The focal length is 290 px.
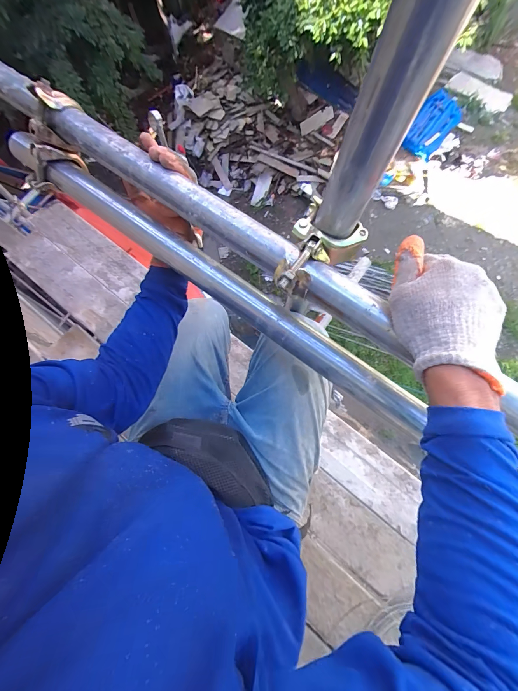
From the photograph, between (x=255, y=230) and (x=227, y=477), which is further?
(x=227, y=477)

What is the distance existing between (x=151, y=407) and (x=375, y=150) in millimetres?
512

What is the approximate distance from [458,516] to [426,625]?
2.96 inches

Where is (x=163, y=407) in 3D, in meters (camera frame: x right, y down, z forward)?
(-0.181, 0.117, 0.557)

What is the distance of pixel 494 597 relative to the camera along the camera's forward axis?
0.187 m

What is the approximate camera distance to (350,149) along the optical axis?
0.256m

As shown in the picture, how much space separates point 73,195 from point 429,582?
0.646 metres

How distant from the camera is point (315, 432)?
20.17 inches

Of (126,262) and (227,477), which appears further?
(126,262)

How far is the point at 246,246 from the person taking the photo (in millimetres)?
364

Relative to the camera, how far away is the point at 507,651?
0.172m

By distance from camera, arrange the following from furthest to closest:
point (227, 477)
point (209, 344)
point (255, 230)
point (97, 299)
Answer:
point (97, 299) → point (209, 344) → point (227, 477) → point (255, 230)

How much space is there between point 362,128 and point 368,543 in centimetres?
92.9

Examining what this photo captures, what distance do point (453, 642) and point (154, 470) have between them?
0.274 m

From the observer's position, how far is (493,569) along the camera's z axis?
196mm

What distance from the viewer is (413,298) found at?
0.291 meters

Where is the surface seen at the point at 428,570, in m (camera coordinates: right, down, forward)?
(0.127, 0.169, 0.221)

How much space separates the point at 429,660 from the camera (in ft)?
0.601

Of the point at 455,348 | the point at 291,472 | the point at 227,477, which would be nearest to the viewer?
the point at 455,348

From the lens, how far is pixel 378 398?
1.202 ft

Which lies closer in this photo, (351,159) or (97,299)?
(351,159)

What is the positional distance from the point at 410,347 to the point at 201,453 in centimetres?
32.0

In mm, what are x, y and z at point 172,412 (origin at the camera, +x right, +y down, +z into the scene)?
(-164, 127, 559)
